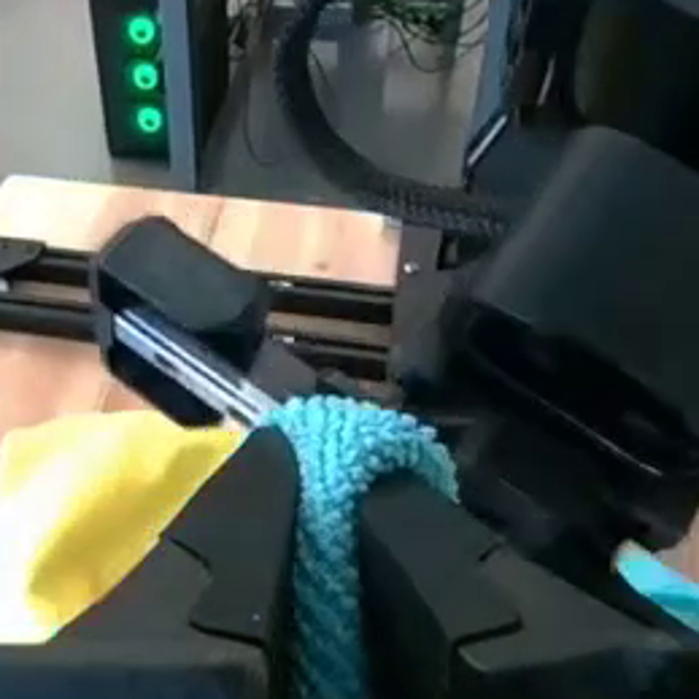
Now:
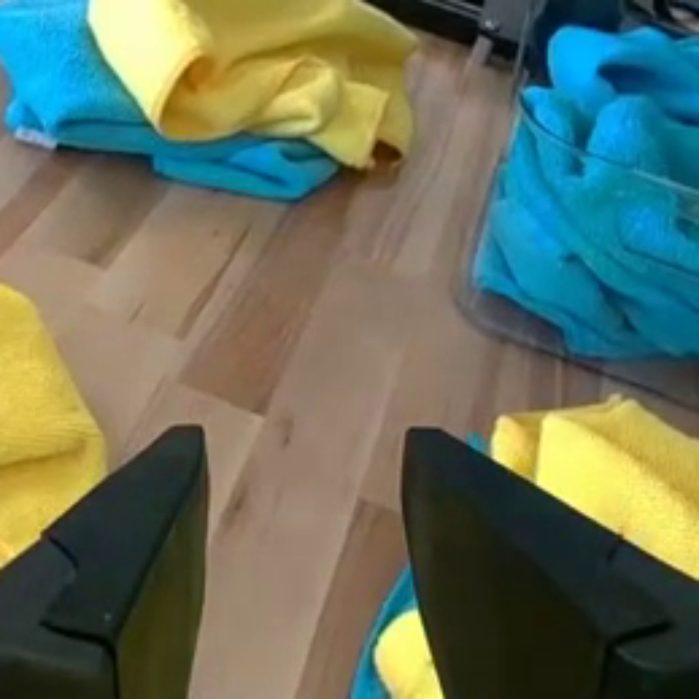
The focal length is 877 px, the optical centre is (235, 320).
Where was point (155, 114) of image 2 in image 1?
out of view
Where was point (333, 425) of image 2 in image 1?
out of view
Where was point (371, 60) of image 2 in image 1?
hidden
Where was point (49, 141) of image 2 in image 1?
out of view
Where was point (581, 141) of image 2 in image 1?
out of view
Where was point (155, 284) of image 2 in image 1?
out of view
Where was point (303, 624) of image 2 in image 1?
out of view
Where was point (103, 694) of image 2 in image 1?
on the gripper
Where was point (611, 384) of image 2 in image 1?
out of view
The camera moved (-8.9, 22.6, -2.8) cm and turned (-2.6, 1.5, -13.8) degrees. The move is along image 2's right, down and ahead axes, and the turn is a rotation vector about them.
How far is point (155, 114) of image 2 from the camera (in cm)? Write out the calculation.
Match in image 1: out of view, so can't triangulate
Depth: about 39.8 cm
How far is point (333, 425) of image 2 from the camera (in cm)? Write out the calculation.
Match in image 1: out of view, so can't triangulate
Depth: about 35.1 cm
